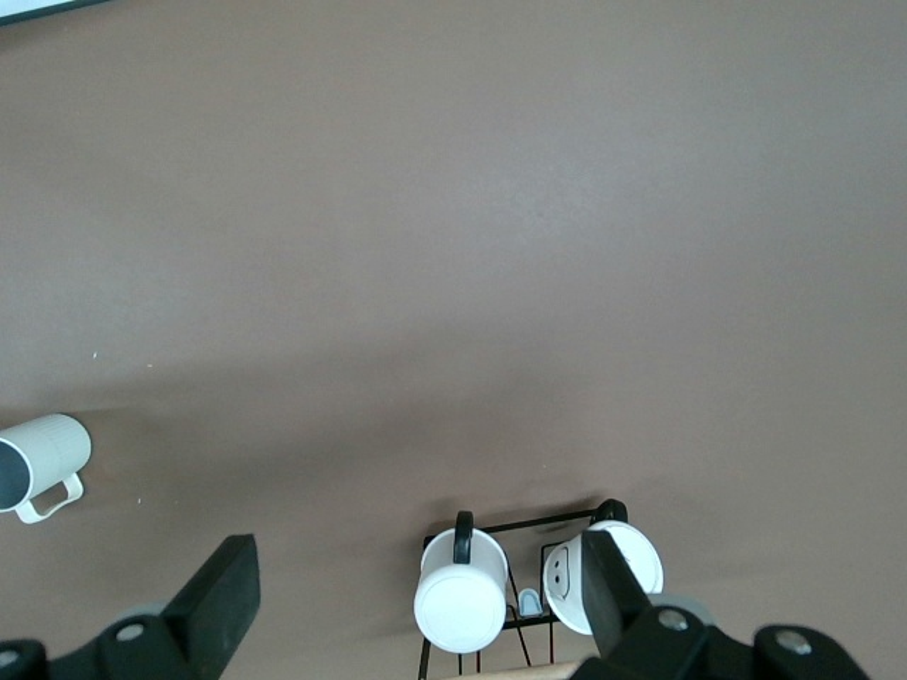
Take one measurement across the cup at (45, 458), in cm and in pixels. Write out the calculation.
Physical size ≈ 12.0 cm
Endpoints: (45, 417), (45, 519)
Size in pixels = 519 − 417 = 102 px
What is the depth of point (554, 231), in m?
0.597
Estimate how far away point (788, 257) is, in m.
0.591
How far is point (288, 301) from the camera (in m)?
0.620
